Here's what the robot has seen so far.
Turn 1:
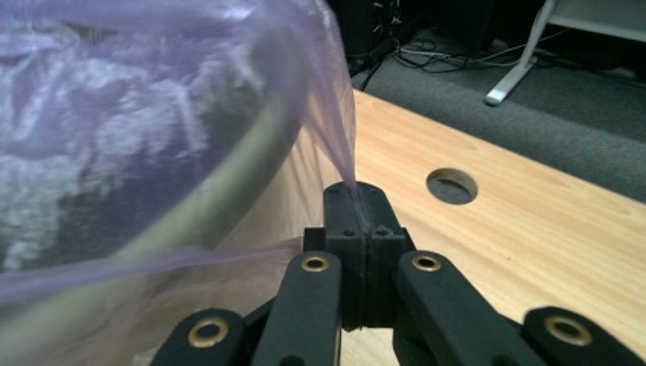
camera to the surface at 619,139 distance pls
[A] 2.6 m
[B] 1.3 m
B
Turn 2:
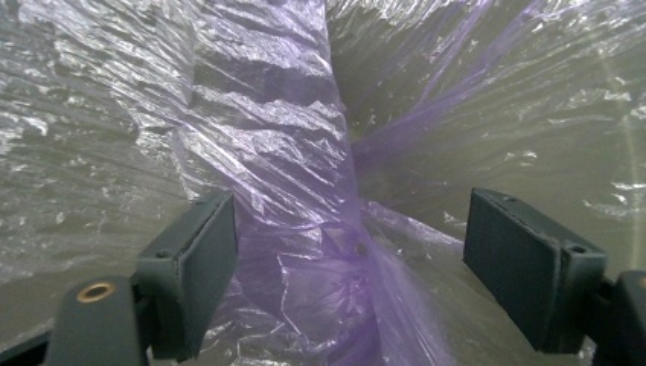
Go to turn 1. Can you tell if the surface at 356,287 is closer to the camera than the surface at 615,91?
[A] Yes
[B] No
A
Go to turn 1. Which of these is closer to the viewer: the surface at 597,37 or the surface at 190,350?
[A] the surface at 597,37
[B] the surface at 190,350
B
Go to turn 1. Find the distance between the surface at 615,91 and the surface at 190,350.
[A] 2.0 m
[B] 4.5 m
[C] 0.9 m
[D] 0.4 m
A
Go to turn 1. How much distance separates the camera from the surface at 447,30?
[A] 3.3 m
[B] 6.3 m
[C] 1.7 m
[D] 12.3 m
C
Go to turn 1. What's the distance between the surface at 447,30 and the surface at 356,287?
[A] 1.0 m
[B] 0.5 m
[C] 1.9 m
C
